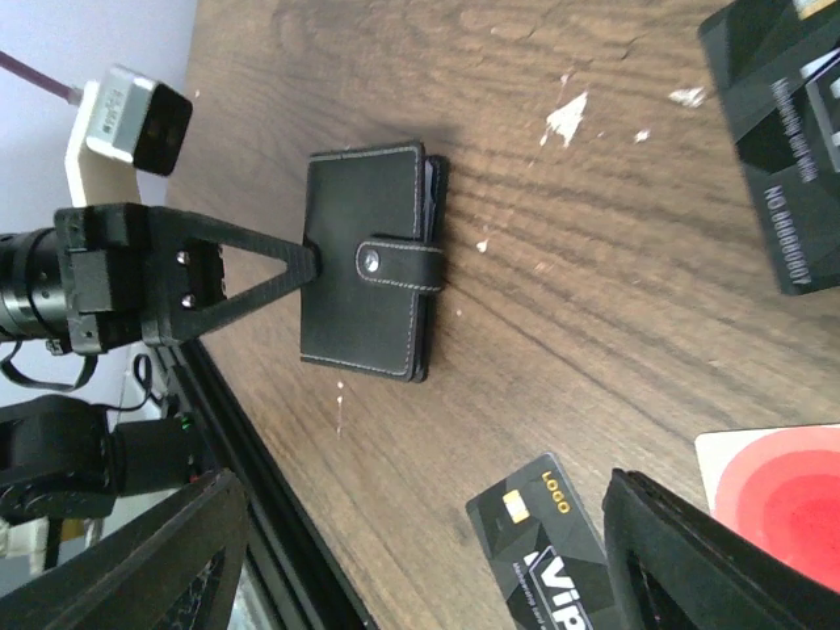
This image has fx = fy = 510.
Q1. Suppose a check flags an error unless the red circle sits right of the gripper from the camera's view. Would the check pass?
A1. Yes

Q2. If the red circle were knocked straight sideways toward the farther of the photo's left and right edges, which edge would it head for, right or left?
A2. Left

